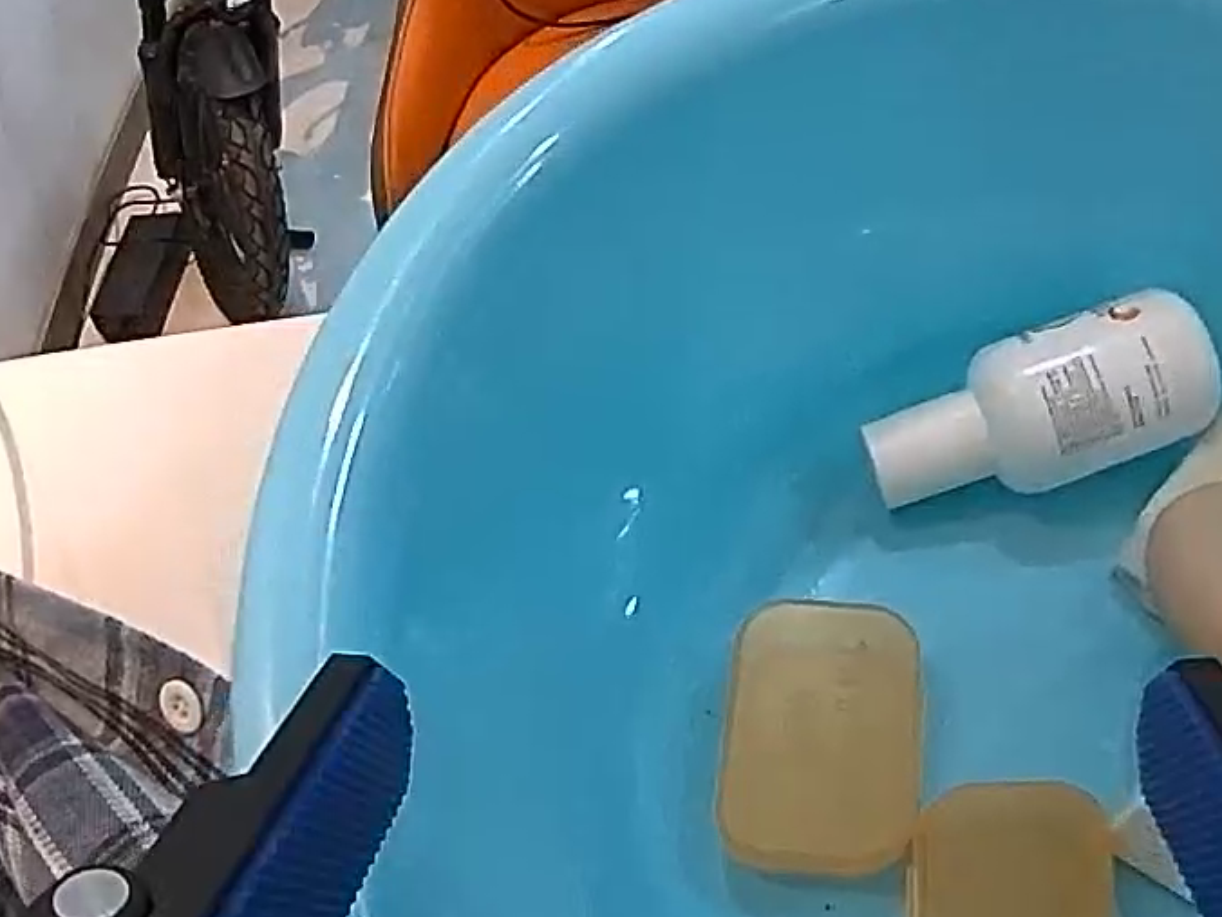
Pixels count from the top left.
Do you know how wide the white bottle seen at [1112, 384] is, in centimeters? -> 3.8 centimeters
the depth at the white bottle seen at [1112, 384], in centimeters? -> 25.6 centimeters
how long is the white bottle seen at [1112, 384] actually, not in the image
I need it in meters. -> 0.089 meters
